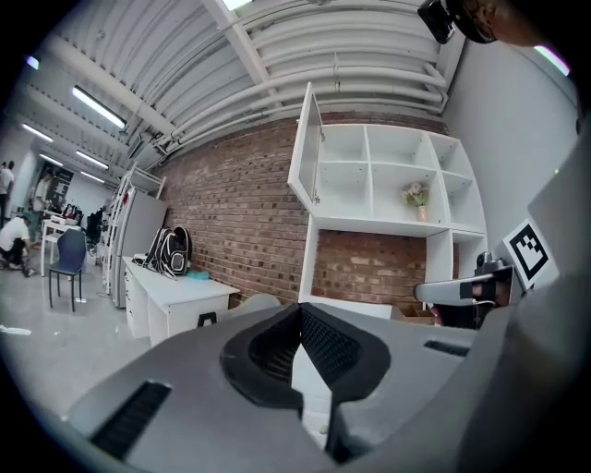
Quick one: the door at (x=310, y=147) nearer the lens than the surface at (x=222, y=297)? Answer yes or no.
Yes.
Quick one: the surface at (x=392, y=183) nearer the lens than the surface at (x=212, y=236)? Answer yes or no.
Yes.
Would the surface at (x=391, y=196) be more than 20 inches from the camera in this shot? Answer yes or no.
Yes.
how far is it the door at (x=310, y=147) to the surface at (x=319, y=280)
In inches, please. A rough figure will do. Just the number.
30
